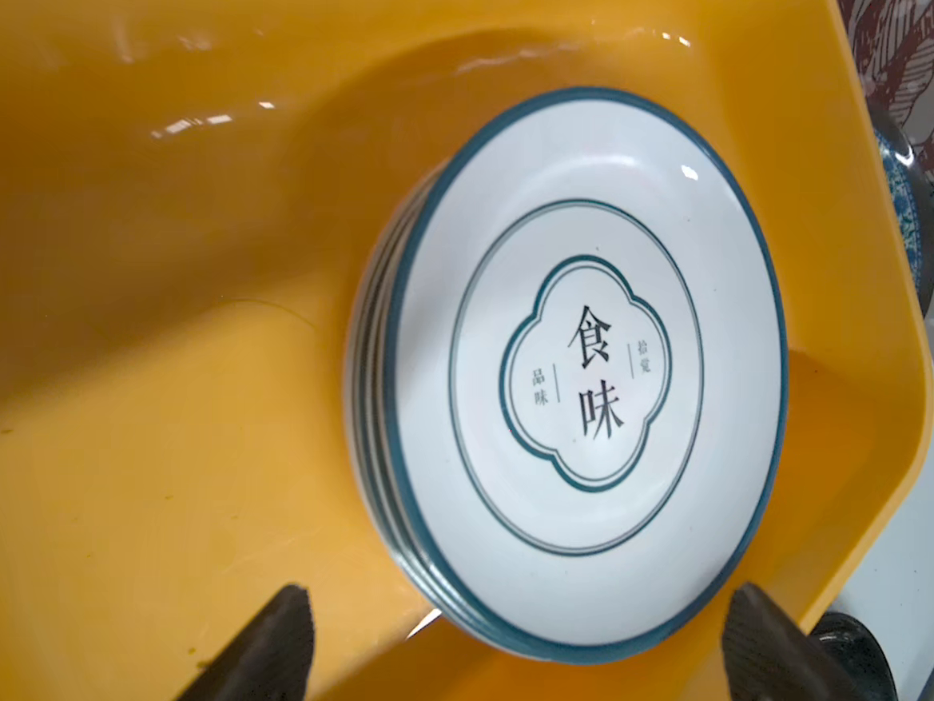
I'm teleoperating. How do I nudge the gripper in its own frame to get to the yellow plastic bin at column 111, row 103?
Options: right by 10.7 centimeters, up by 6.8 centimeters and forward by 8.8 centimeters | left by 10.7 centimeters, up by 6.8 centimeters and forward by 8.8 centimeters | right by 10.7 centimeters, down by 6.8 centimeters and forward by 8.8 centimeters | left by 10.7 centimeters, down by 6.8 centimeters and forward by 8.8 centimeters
left by 10.7 centimeters, up by 6.8 centimeters and forward by 8.8 centimeters
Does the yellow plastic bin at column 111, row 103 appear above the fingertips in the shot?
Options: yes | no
yes
